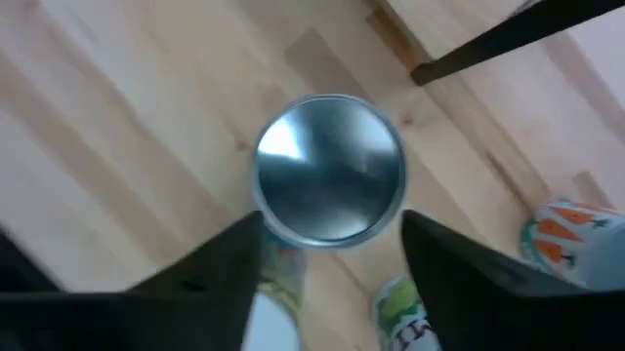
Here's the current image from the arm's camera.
The distance from the camera to the carrot label seen at (561, 239) is 19.4 cm.
The distance from the camera to the can seen at (330, 182) is 14.5 cm.
The can seen at (330, 182) is roughly 7.1 cm across.
